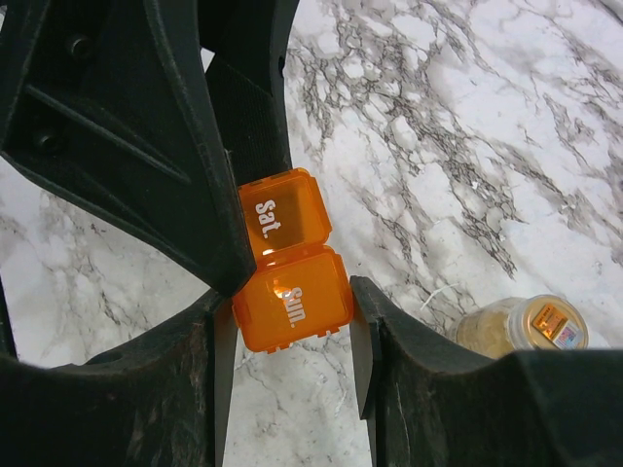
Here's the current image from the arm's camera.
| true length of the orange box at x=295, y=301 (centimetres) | 3.9 |
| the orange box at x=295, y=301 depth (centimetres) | 12.8 |
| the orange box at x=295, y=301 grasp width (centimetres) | 2.5 |
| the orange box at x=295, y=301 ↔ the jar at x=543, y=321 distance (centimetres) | 16.1 |
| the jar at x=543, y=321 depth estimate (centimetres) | 21.2 |
